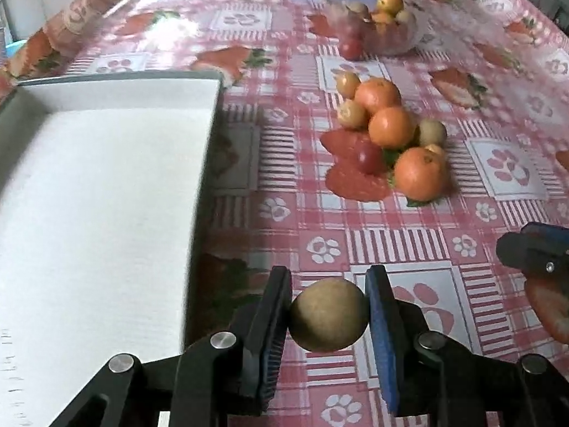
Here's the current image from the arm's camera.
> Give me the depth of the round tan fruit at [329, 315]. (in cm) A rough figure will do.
10 cm
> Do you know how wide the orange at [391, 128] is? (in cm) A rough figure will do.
4 cm
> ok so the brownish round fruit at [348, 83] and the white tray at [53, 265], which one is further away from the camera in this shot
the brownish round fruit
